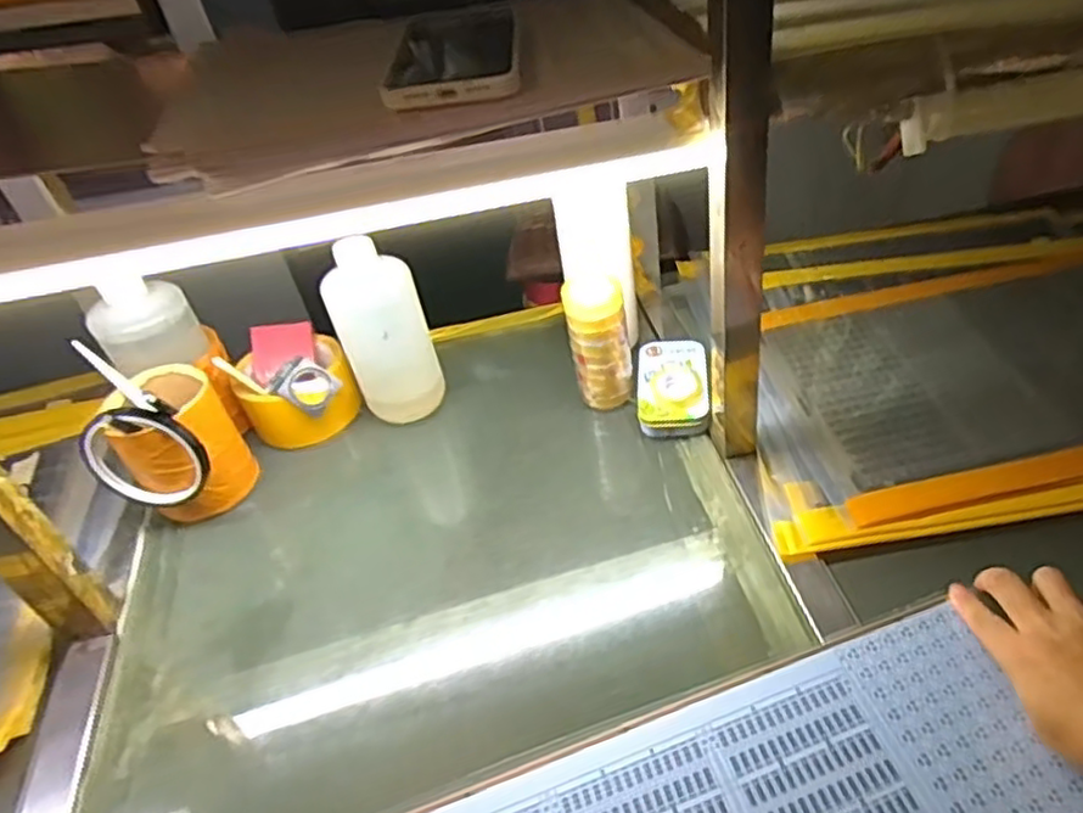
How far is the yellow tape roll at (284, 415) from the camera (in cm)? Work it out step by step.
Edge pixels: (245, 414), (353, 374)
Physical span: about 10.4 cm
Span in pixels = sqrt((353 - 245)^2 + (414 - 374)^2) = 115 px
Focal length: about 770 px
Depth = focal length * physical span / span in pixels = 770 * 10.4 / 115 = 69.6 cm
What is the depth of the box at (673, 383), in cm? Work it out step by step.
Edge pixels: (673, 340), (673, 438)
Physical span: about 8.9 cm
Span in pixels = 438 - 340 = 98 px
Depth = focal length * physical span / span in pixels = 770 * 8.9 / 98 = 69.9 cm
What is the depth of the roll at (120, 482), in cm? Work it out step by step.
Edge pixels: (81, 457), (208, 457)
Physical span: about 9.8 cm
Span in pixels = 208 - 81 = 127 px
Depth = focal length * physical span / span in pixels = 770 * 9.8 / 127 = 59.4 cm
